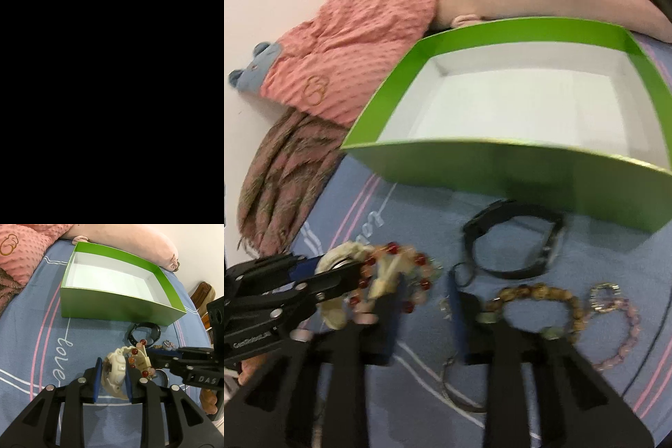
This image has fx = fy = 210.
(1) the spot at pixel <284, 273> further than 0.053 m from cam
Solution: yes
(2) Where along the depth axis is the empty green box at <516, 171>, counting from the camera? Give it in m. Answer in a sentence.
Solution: The camera is 0.122 m from the empty green box at <516, 171>.
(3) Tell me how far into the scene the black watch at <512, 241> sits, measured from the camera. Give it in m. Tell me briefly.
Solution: Estimated at 0.154 m.
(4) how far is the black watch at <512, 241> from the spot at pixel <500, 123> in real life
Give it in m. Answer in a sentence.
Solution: The distance is about 0.121 m.
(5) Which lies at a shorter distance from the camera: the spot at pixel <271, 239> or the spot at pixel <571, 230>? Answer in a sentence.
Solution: The spot at pixel <571, 230> is in front.
